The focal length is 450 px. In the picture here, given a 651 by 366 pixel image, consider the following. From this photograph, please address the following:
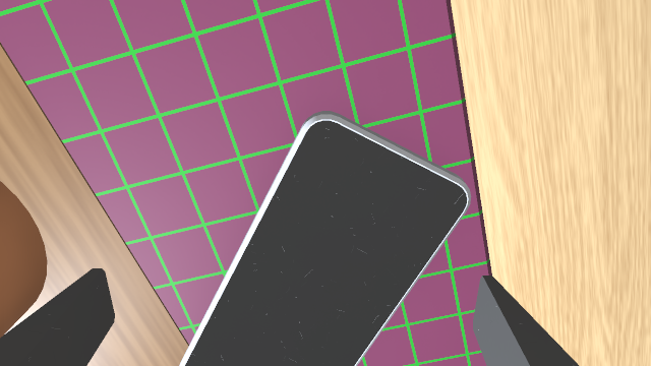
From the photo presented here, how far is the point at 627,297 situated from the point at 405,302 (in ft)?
3.071

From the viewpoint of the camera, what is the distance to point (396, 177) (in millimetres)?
171

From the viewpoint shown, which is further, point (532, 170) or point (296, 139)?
point (532, 170)

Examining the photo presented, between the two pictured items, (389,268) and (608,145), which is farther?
(608,145)

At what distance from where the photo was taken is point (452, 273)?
0.197 metres

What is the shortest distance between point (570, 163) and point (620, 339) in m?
0.437

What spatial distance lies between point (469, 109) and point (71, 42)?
2.314ft

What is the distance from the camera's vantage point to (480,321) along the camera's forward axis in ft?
0.359

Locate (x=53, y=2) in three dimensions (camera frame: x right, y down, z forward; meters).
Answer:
(-0.094, -0.063, 0.157)

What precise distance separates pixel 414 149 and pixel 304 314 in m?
0.084

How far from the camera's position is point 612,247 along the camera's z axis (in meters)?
0.876

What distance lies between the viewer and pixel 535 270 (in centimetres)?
89.8

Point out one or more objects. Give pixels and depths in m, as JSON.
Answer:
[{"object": "phone", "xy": [330, 250], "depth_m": 0.183}]

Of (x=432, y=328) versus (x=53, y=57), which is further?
(x=432, y=328)

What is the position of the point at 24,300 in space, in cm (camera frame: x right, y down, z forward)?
(-12.3, 4.8, 18.6)

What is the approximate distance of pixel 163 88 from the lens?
168 millimetres

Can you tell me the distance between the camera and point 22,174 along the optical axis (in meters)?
0.181

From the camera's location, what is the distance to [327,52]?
0.533 ft
